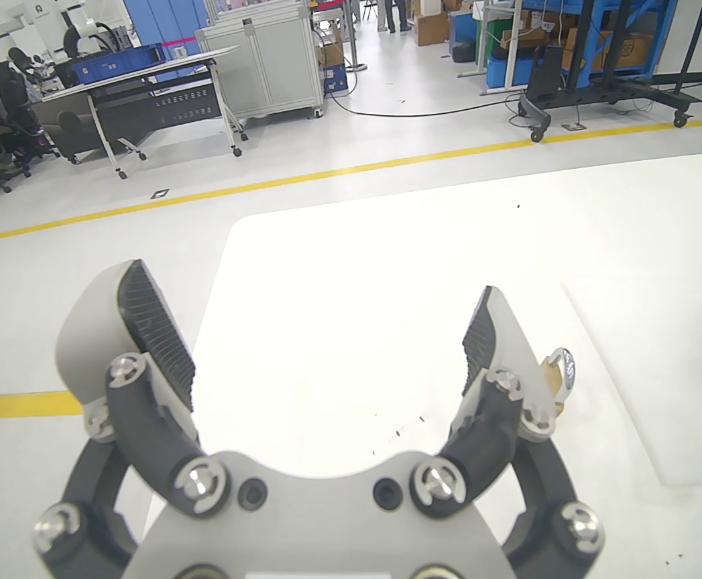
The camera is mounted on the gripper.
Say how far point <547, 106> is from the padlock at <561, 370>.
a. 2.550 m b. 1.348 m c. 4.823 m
a.
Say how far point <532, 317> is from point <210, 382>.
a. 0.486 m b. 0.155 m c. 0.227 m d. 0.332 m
d.
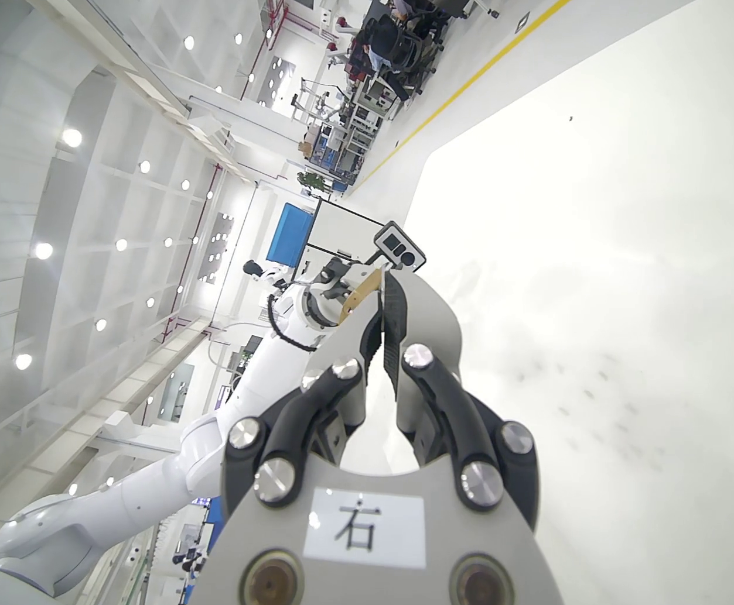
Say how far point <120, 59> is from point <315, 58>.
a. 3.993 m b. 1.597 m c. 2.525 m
a.
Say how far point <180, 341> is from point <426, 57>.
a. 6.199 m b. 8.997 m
a.
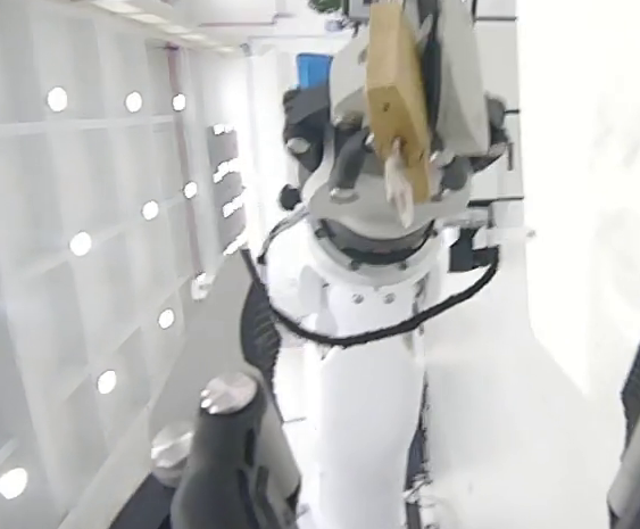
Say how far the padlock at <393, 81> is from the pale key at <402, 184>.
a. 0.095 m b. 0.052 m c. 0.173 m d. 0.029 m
d.
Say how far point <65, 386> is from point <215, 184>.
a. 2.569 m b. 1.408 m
a.
